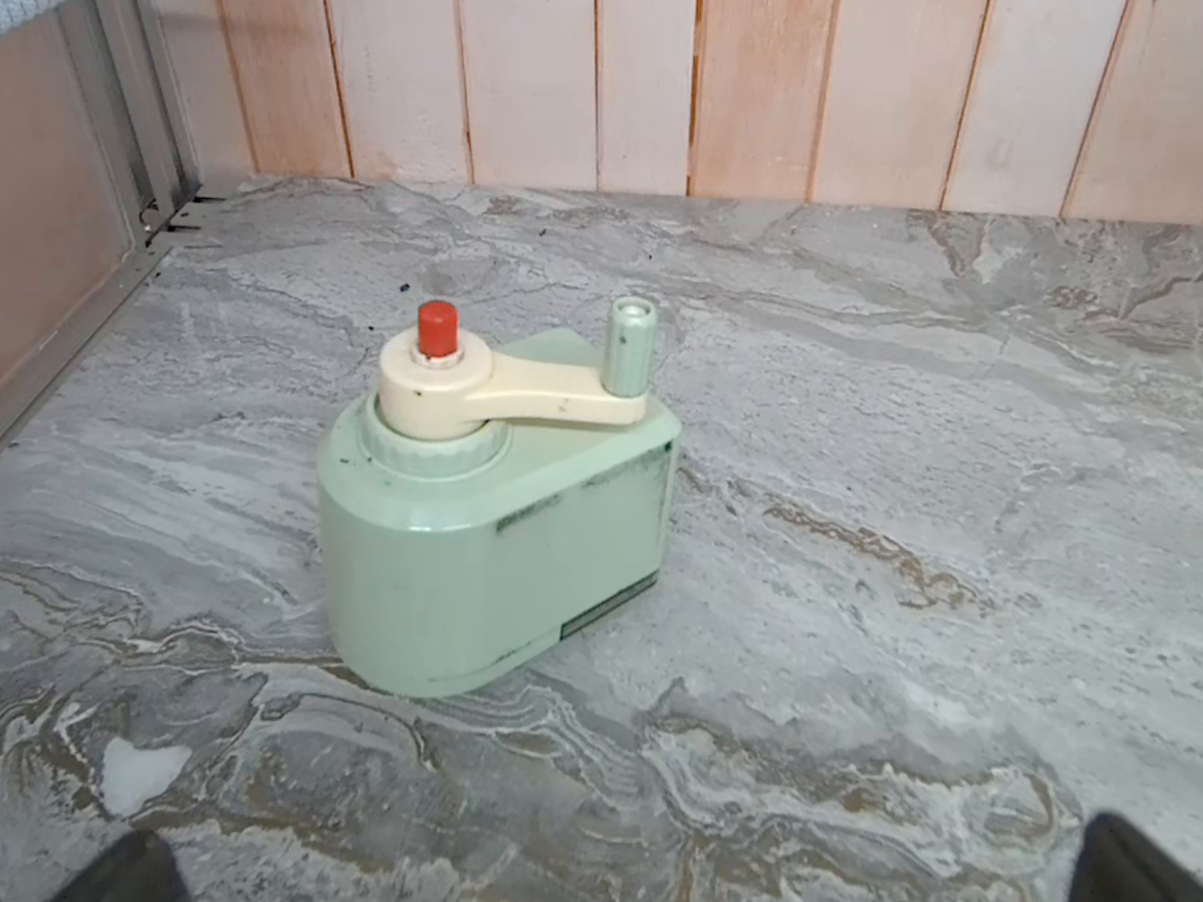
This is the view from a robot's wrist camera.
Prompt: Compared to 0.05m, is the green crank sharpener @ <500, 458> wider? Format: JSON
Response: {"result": true}

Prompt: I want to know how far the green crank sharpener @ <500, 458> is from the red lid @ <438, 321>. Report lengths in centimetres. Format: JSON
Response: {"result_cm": 3.3}

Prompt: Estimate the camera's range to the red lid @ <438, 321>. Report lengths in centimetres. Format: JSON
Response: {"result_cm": 19.5}

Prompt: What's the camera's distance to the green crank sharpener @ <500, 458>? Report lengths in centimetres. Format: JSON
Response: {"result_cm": 20.3}

